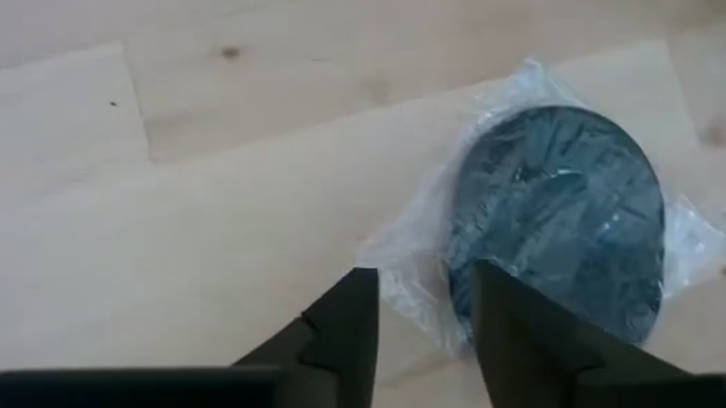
The picture puts the spot at pixel (369, 315) at a depth of 0.08 meters.
The spot at pixel (3, 318) sits 0.17 meters from the camera.
The depth of the spot at pixel (535, 46) is 0.17 meters.
For the spot at pixel (521, 360) versus the spot at pixel (318, 214), the deeper object is the spot at pixel (318, 214).
